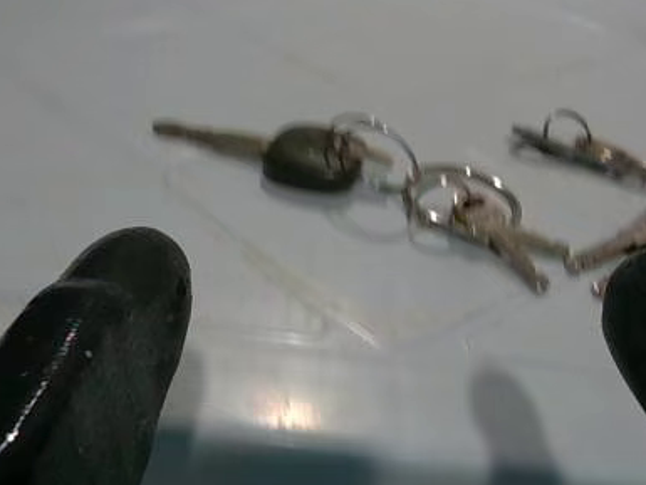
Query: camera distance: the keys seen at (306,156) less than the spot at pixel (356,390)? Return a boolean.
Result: false
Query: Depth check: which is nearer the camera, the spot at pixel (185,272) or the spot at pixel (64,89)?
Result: Looking at the spot at pixel (185,272) and the spot at pixel (64,89), the camera sits closer to the spot at pixel (185,272).
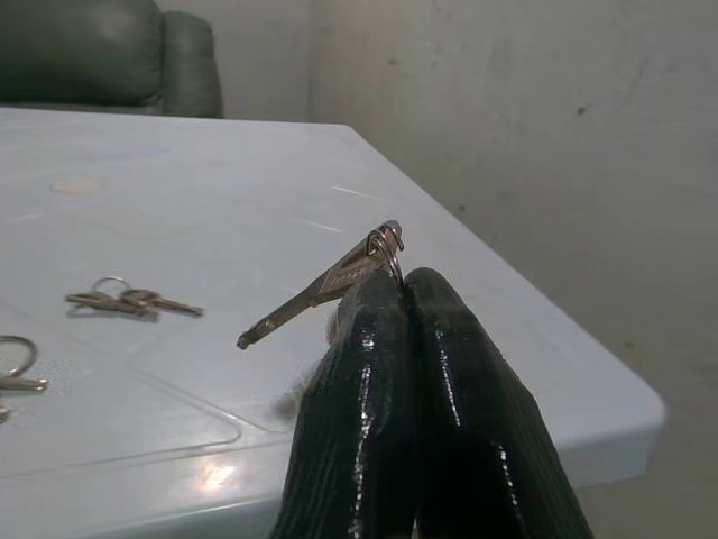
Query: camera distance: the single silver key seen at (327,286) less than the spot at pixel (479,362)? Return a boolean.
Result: false
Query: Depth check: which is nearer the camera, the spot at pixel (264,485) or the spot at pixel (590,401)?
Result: Looking at the spot at pixel (264,485) and the spot at pixel (590,401), the camera sits closer to the spot at pixel (264,485).
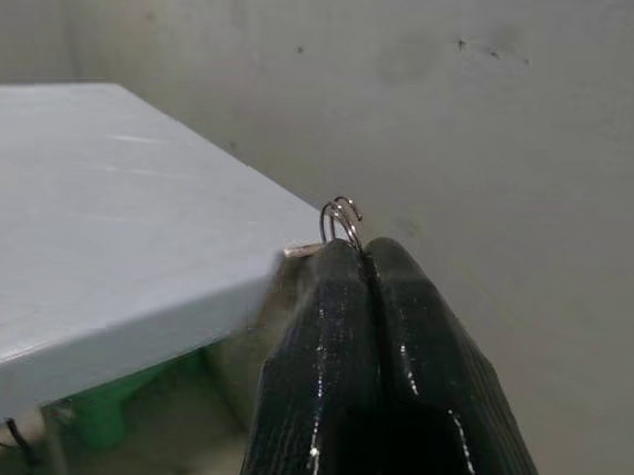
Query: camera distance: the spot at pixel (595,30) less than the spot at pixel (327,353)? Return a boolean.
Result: false
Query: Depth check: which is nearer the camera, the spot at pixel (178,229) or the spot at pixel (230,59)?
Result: Looking at the spot at pixel (178,229) and the spot at pixel (230,59), the camera sits closer to the spot at pixel (178,229).
